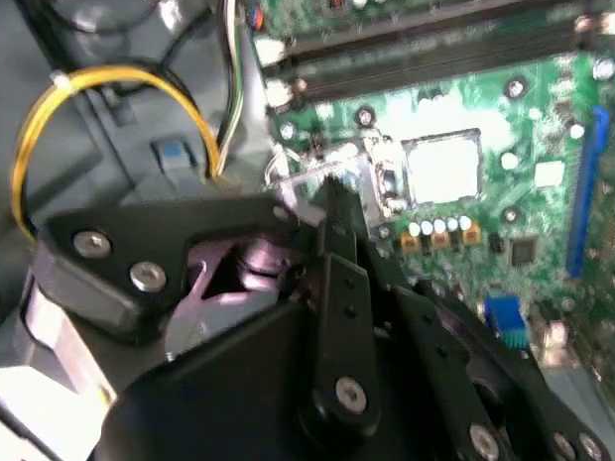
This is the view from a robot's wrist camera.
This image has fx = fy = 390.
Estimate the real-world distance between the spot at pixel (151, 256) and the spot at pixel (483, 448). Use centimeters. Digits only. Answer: 7.0
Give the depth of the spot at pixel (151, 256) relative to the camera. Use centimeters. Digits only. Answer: 7.8
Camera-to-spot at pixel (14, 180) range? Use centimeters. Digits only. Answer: 16.3
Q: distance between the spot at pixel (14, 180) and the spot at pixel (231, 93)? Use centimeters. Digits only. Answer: 10.7
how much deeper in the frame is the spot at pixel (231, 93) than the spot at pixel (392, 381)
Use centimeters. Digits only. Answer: 12.2
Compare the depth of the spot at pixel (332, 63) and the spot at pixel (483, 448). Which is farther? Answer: spot at pixel (332, 63)
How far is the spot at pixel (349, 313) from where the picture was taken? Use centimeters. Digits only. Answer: 8.6
